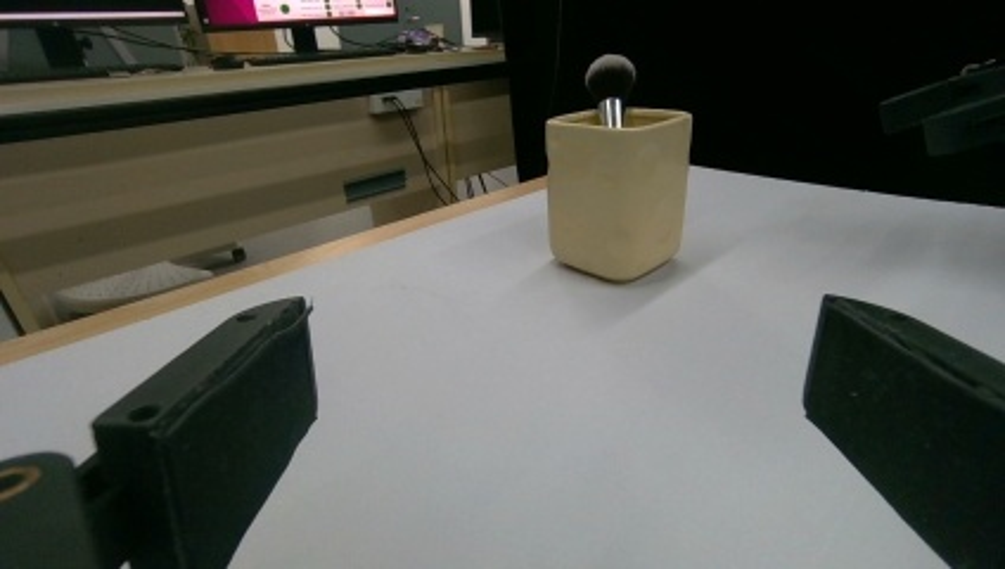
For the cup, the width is 3.7 inches.
